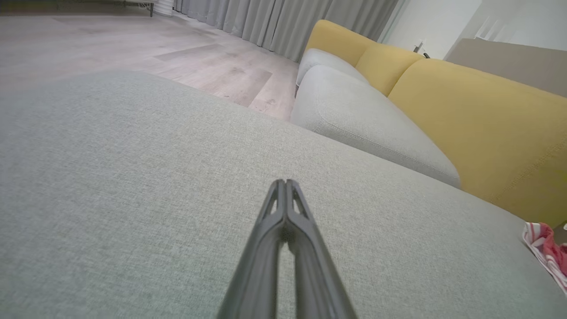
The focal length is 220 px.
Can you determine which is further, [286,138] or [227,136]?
[286,138]

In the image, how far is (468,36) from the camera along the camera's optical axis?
4.728ft

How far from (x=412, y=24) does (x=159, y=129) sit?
285.2 cm

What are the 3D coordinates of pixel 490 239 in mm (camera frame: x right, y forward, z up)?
(306, 308, -104)

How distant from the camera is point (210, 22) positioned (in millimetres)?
3108

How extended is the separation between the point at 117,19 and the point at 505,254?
262.6cm

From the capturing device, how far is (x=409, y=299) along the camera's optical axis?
17.9cm

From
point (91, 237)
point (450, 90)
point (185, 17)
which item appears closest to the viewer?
point (91, 237)

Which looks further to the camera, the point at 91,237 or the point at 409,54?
the point at 409,54

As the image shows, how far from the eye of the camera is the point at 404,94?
133.4 centimetres

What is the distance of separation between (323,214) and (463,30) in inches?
78.21

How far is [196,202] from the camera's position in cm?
17.9

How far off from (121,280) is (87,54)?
1516mm

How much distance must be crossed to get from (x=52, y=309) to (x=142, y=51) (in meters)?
1.743

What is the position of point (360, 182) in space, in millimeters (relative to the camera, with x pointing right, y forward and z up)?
(106, 298, -18)

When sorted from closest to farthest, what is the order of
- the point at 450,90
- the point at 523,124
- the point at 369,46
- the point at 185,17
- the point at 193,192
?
the point at 193,192
the point at 523,124
the point at 450,90
the point at 369,46
the point at 185,17

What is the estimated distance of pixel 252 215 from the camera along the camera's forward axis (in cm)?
18.9

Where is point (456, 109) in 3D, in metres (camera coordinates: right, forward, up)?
(0.726, 0.886, 0.252)

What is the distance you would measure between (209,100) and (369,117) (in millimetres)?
542

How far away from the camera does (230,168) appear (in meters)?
0.226

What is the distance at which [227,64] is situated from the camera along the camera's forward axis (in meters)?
1.877

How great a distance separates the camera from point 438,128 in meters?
0.944
